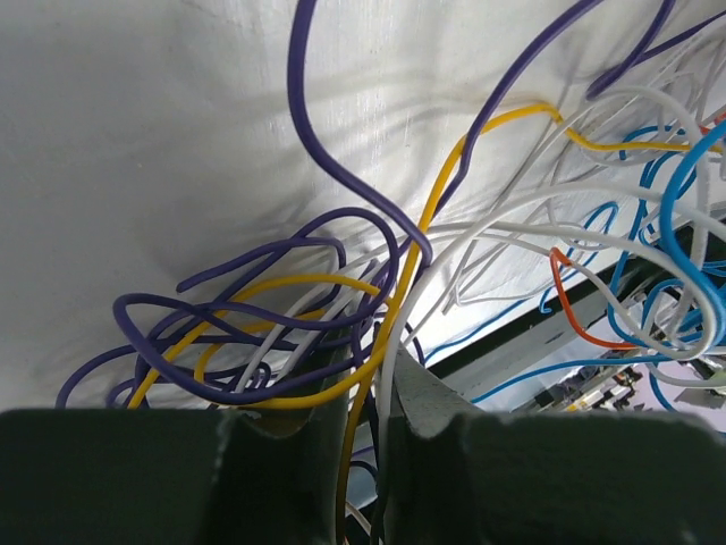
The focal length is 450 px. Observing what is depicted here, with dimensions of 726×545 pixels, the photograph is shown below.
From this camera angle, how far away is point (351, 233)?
0.420ft

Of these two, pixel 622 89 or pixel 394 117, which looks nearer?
pixel 394 117

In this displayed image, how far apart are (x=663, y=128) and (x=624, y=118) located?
0.076ft

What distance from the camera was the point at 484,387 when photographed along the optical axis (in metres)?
0.375

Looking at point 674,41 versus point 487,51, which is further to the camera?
point 674,41

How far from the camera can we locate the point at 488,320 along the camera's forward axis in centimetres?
25.8

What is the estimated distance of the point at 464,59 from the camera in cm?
10.4

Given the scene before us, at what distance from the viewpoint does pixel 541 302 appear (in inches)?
11.22

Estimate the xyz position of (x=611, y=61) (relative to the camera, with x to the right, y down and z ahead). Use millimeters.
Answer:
(76, -67, 131)

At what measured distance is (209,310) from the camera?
110 millimetres

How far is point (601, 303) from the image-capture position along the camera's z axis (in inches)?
14.30

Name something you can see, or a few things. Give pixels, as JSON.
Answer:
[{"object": "yellow strand", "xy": [430, 207]}]

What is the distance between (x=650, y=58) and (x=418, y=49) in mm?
93

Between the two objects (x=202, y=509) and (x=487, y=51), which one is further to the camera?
(x=487, y=51)

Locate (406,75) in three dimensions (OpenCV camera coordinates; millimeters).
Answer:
(11, -47, 99)

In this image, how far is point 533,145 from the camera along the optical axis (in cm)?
14.4

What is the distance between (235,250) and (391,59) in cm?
5.7
